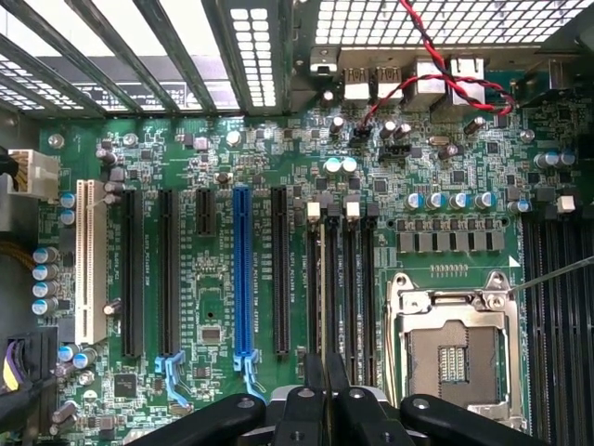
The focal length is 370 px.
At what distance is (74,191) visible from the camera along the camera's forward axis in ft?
0.672

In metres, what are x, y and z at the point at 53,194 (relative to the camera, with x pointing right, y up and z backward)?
(-0.134, 0.018, -0.200)

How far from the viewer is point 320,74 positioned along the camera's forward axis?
189mm

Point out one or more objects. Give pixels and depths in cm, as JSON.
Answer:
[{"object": "open processor socket", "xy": [455, 344], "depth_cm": 20.4}, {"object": "ram", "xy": [322, 279], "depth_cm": 20.4}]

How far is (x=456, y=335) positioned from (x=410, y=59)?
15.2 centimetres

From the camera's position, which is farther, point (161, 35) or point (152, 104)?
point (152, 104)

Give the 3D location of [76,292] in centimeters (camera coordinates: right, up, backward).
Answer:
(-11.5, -3.4, -18.9)

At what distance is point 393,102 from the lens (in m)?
0.203

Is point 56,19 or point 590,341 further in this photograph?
point 590,341

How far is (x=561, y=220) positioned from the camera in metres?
0.198

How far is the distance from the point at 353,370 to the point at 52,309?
16.9 cm

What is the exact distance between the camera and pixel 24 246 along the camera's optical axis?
19.7 centimetres

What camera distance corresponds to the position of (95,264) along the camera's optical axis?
19.2cm

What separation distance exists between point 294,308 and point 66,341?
127mm

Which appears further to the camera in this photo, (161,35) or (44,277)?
(44,277)

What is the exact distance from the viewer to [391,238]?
0.685ft

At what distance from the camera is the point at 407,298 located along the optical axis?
0.203 meters

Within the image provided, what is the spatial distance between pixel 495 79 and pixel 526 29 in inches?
1.64
